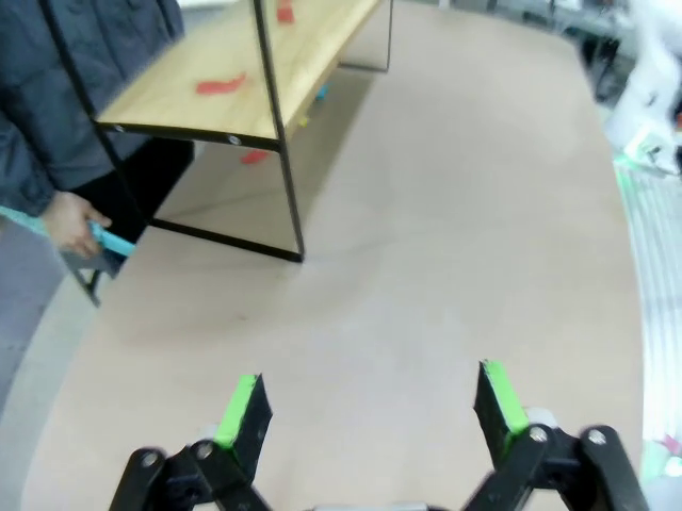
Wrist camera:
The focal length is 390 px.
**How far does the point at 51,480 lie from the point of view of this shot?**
About 258 millimeters.

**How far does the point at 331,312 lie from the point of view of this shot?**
About 367 millimeters.

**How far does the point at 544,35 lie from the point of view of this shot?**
About 748 millimeters.

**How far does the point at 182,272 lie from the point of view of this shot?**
About 392 millimeters.

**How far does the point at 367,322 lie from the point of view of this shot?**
About 362 millimeters.

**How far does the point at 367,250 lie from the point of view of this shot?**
About 405 millimeters.

